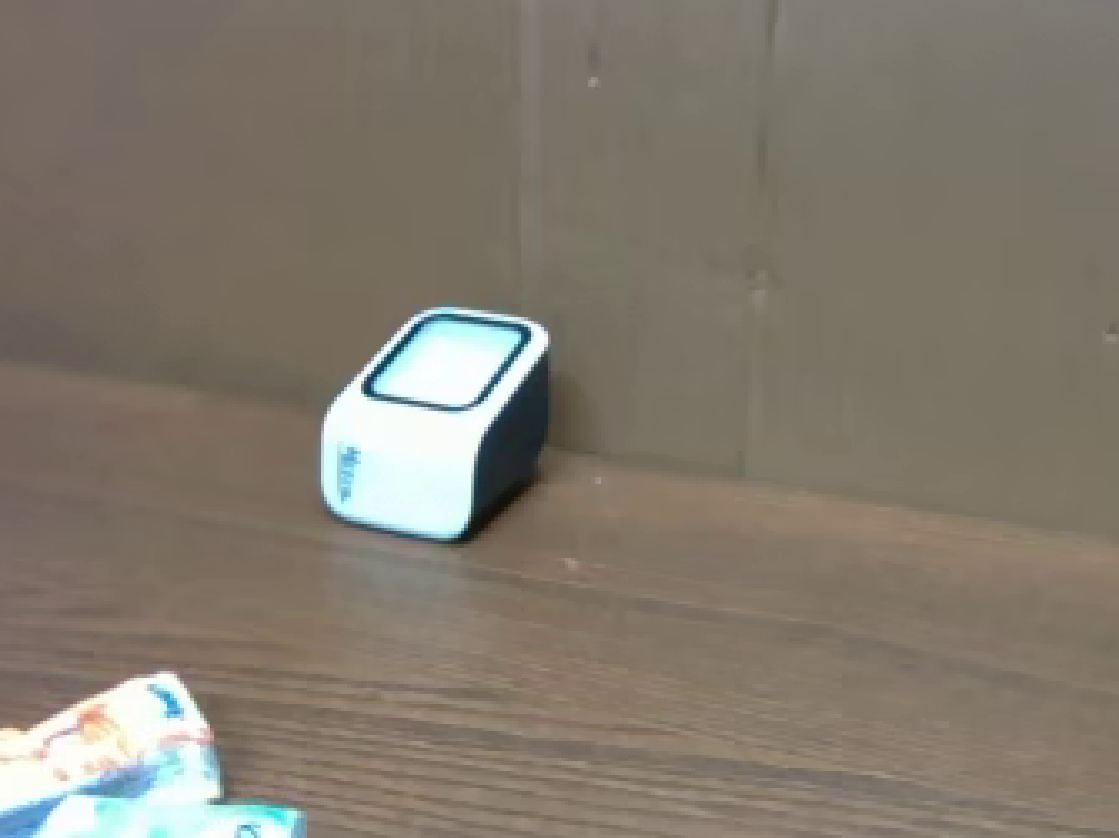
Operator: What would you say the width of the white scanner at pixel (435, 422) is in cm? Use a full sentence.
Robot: Width-wise, the white scanner at pixel (435, 422) comes in at 11.4 cm.
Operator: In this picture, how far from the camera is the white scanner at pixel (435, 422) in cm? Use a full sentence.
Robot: Seen from the camera, the white scanner at pixel (435, 422) lies at a depth of 54.5 cm.
